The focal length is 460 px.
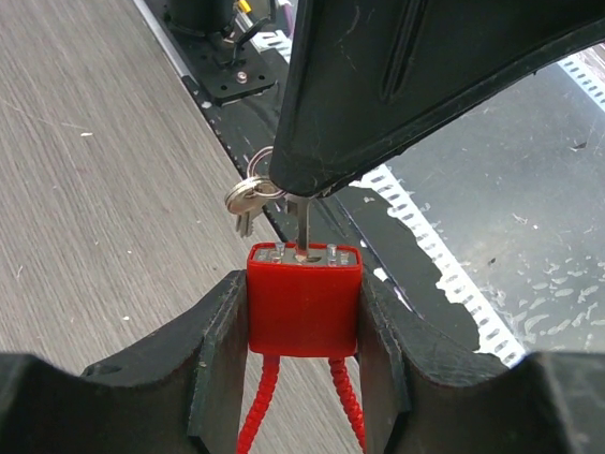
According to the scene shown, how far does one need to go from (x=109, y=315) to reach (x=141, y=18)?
0.30m

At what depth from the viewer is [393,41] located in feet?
0.33

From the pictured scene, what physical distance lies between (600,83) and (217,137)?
0.51m

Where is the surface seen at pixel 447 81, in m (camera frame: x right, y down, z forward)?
(0.031, -0.032, 0.100)

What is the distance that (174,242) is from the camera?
350mm

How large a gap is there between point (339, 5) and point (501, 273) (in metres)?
0.36

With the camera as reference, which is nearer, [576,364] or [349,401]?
[576,364]

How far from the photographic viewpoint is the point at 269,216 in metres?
0.38

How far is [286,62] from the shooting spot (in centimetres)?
46.3

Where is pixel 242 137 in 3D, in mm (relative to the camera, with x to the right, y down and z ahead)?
(-53, -79, 412)

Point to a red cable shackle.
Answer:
(254, 413)

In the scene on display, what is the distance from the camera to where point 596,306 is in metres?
0.42

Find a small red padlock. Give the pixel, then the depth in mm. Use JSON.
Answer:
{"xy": [303, 312], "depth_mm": 133}

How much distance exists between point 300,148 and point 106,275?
0.840 feet

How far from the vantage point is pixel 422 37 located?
0.319ft

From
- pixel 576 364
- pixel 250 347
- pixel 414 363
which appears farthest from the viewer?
pixel 250 347

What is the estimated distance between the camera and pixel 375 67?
0.337ft

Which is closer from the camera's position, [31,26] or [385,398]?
[385,398]

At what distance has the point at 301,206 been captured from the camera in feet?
0.42
